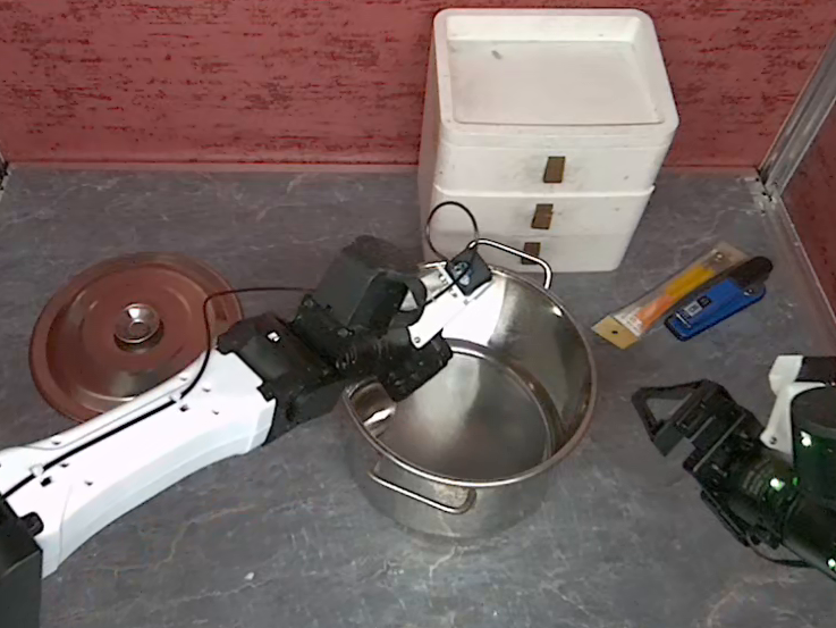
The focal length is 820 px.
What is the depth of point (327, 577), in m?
0.86
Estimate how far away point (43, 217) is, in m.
1.17
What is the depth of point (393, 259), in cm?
67.5
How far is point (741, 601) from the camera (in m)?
0.85
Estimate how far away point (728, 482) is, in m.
0.61
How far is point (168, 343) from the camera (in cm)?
102.5
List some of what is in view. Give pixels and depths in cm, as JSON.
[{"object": "blue stapler", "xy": [745, 283], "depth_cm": 106.2}]
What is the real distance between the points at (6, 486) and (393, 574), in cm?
51.7
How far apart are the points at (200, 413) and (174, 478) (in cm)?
4.3
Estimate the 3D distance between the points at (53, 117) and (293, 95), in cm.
35.4
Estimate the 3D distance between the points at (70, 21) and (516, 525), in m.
0.83
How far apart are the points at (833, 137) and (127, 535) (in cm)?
105.9
